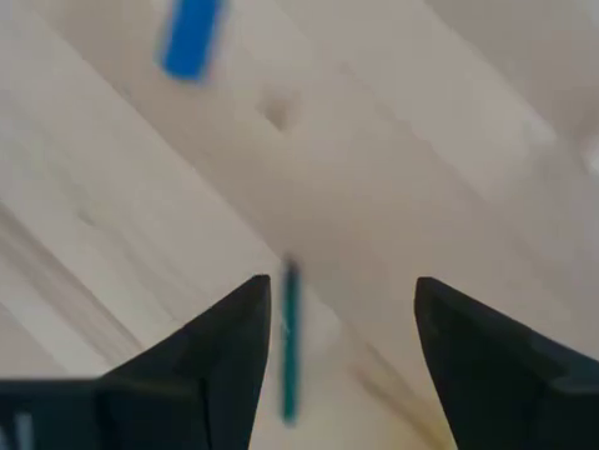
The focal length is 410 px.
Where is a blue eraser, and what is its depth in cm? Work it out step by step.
Location: (191, 26)
Edge pixels: (167, 30), (213, 42)
Size in pixels = √((213 − 167)² + (42 − 30)²) = 48 px
Physical size ≈ 2.6 cm
Depth = focal length × physical size ÷ size in pixels = 410 × 2.6 ÷ 48 = 22.2 cm
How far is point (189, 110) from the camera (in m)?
0.215
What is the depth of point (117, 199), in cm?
22.6
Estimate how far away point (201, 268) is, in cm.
22.4
